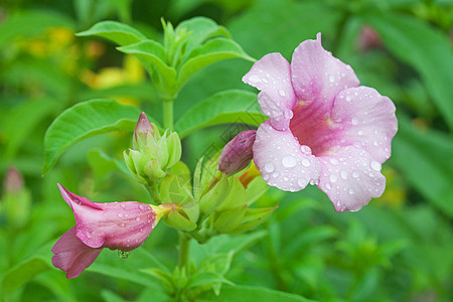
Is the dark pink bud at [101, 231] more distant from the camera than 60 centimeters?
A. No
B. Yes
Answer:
A
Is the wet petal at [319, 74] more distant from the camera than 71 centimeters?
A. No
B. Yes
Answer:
A
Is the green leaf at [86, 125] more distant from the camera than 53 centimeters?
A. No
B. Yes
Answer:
A
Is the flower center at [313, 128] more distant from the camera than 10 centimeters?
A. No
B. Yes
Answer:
B
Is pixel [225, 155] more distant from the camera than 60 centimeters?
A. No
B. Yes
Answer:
A
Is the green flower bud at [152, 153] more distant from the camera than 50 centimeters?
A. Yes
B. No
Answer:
B
